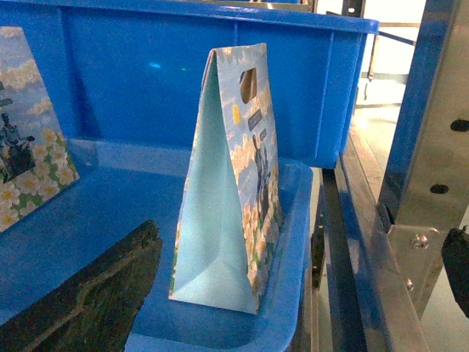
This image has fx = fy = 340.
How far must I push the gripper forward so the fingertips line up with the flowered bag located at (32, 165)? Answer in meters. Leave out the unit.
0.191
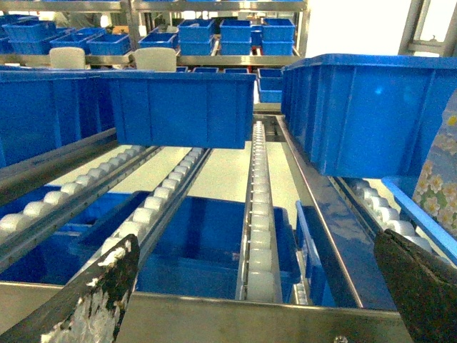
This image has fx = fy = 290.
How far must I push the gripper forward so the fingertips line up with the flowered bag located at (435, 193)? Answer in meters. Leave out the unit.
0.183
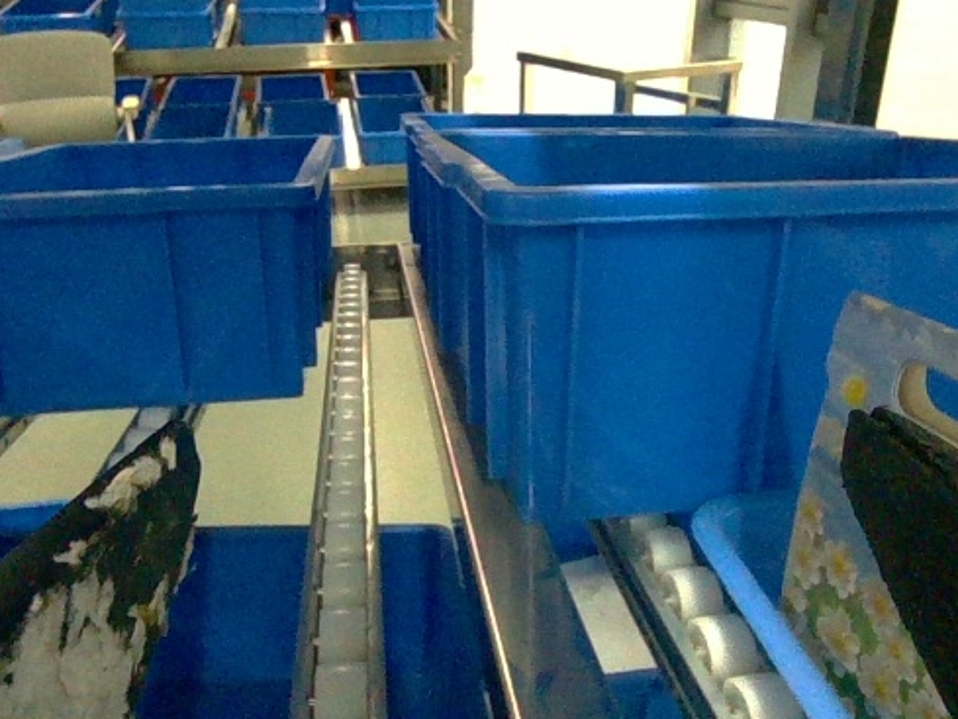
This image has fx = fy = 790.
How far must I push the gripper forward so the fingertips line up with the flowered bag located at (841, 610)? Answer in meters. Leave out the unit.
0.112
